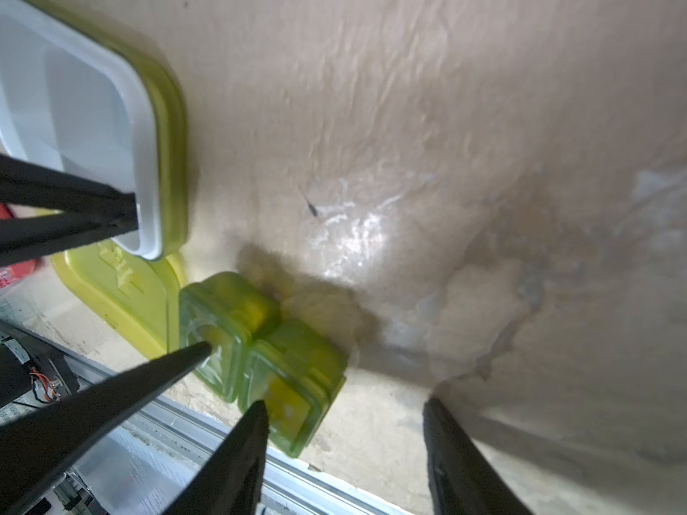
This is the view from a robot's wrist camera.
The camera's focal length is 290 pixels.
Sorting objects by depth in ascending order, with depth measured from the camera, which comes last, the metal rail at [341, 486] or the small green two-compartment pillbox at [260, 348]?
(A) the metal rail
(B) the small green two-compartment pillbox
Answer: A
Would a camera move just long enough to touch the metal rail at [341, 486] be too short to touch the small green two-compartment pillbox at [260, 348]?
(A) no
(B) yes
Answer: A
